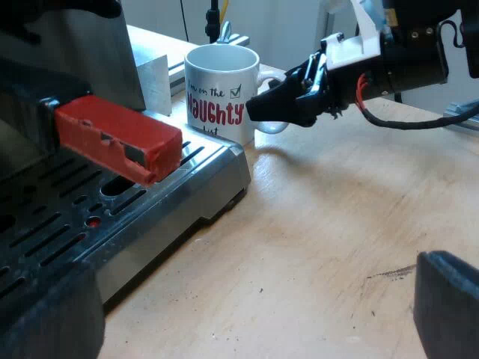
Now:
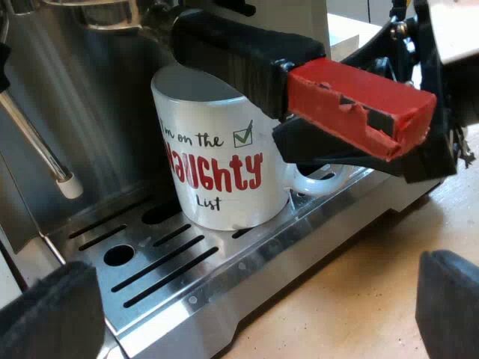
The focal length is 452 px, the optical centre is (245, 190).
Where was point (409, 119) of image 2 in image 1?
[157, 152]
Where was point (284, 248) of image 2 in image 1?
[97, 268]
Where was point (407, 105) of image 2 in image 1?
[156, 140]
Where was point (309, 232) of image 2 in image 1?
[123, 248]
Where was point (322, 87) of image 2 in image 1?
[84, 124]
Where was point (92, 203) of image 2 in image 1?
out of view
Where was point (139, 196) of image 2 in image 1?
out of view
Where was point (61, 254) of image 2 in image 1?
out of view
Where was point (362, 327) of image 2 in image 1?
[180, 330]
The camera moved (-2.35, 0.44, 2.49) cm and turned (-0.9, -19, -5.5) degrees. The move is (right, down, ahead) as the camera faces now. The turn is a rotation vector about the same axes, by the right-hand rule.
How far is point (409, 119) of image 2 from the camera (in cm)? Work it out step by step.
Match in image 1: (157, 152)
Lens distortion: small
Corrected for the turn = (157, 152) rotated by (0.9, 19, 5.5) degrees = (313, 144)
Disparity in x = 313 - 409 = -96 px
Pixels from centre = 313 - 245 = 68 px
Depth = (focal length × move right - pixels from centre × move ahead) / disparity = (452 × (-2.35) - 68 × 2.49) / (-96) = (-1062.2 - 169.32) / (-96) = -1231.52 / (-96) = 12.8 cm
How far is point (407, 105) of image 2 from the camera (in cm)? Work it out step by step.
Match in image 1: (156, 140)
Lens distortion: small
Corrected for the turn = (156, 140) rotated by (0.9, 19, 5.5) degrees = (313, 132)
Disparity in x = 313 - 407 = -94 px
Pixels from centre = 313 - 245 = 68 px
Depth = (focal length × move right - pixels from centre × move ahead) / disparity = (452 × (-2.35) - 68 × 2.49) / (-94) = (-1062.2 - 169.32) / (-94) = -1231.52 / (-94) = 13.1 cm
